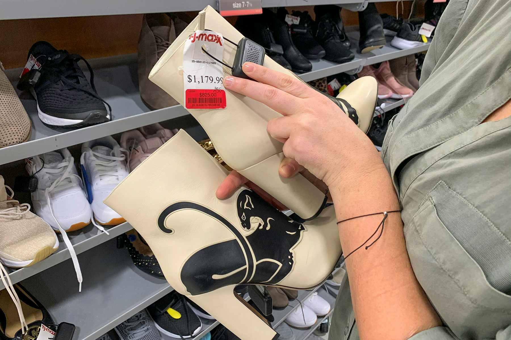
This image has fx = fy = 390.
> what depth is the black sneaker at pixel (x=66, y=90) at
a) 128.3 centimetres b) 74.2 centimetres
b
